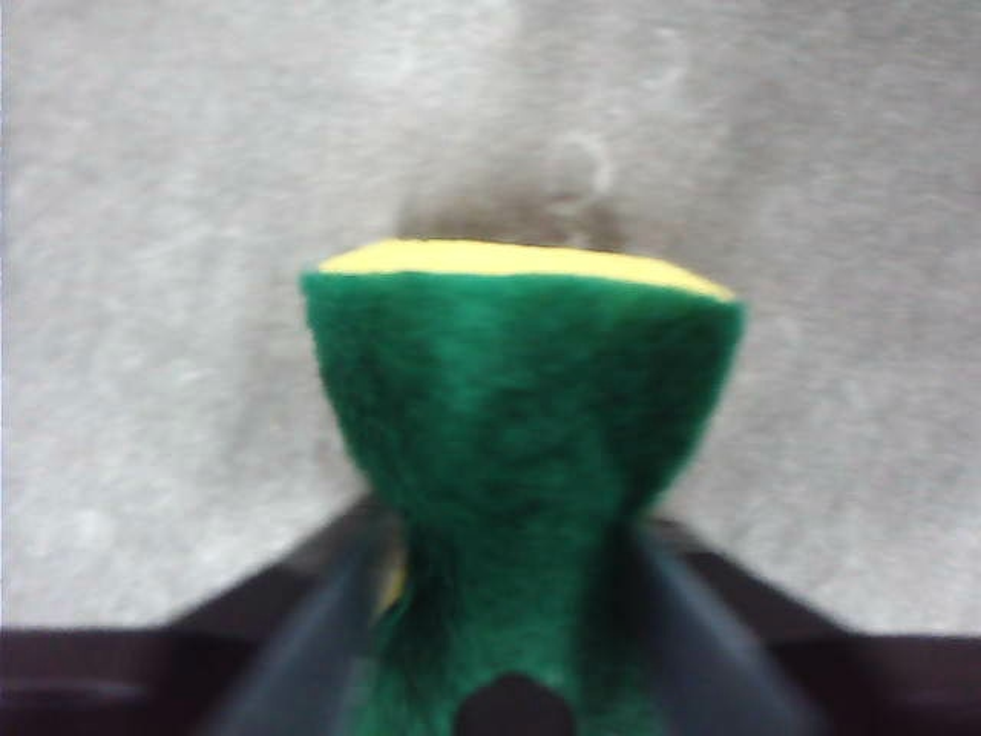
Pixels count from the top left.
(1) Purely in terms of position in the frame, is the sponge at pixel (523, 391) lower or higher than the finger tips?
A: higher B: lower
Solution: A
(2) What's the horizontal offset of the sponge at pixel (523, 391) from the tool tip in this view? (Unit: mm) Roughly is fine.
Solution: Right by 3 millimeters
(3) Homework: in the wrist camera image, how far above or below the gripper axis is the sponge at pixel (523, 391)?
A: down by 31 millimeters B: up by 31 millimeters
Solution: B
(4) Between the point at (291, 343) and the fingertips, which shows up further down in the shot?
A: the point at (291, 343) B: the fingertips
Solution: B
